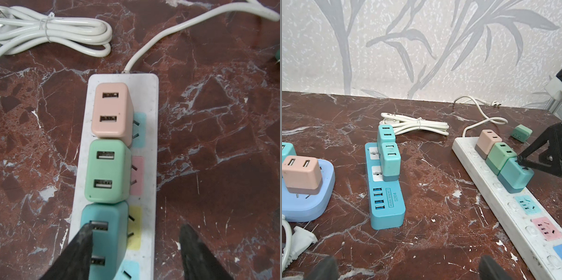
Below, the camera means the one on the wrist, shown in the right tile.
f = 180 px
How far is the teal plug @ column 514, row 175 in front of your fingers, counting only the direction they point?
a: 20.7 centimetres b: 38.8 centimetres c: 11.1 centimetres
a

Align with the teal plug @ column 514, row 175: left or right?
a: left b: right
b

